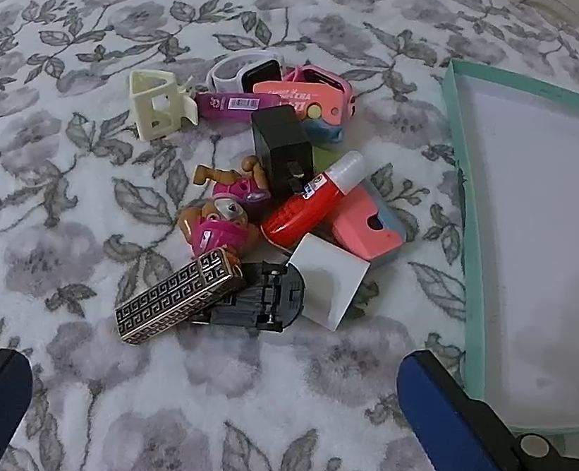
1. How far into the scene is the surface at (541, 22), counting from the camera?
approx. 45.9 cm
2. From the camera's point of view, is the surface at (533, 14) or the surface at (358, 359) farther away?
the surface at (533, 14)
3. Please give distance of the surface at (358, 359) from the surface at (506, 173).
approx. 19.9 cm
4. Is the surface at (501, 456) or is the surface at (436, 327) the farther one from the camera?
the surface at (436, 327)
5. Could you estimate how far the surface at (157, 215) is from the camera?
approx. 28.6 cm
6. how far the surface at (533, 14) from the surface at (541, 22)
approx. 1.9 cm
